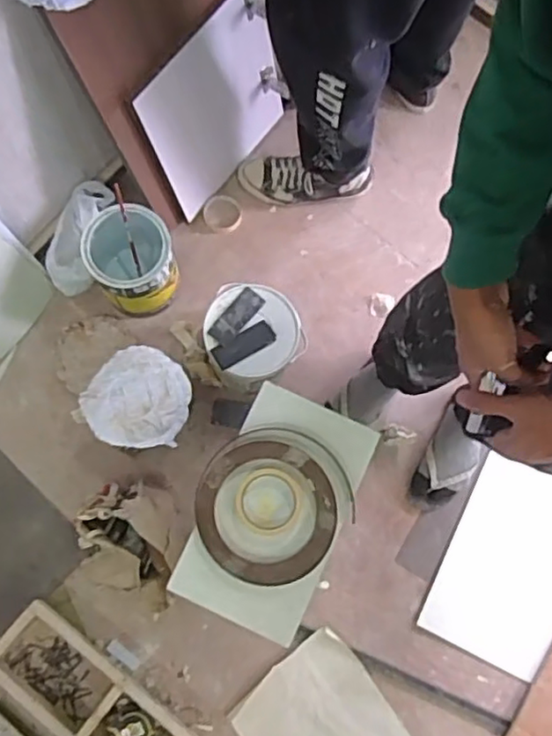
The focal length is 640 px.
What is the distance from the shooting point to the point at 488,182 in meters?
0.51

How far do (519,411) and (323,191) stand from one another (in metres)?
0.92

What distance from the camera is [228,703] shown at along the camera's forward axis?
1.23 meters

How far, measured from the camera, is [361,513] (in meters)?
1.35

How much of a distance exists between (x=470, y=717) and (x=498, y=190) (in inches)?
44.07

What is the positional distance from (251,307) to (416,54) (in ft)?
2.12

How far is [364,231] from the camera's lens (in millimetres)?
1445

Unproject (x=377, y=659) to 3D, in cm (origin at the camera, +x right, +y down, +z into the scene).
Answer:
(19.9, 57.5, 126.1)

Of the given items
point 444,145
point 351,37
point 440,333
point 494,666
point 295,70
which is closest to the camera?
point 440,333

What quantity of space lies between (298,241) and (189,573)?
0.77 meters

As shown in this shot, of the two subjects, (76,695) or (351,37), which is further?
(76,695)

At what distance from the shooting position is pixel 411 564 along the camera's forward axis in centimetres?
129.8

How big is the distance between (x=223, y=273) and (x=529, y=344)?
2.712ft

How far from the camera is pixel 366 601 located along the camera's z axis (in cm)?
127.9

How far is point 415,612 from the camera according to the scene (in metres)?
1.28

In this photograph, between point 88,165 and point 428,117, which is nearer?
point 88,165

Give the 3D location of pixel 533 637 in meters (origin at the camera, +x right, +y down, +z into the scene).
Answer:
(0.507, 0.534, 1.271)

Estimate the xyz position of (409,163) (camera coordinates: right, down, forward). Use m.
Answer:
(0.306, -0.467, 1.488)

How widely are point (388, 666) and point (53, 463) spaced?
78.4 centimetres

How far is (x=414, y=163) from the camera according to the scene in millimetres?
1489

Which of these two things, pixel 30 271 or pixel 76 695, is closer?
pixel 76 695

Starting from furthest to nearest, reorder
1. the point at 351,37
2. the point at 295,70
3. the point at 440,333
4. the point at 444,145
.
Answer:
the point at 444,145, the point at 295,70, the point at 351,37, the point at 440,333

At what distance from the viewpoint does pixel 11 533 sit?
1.28 metres
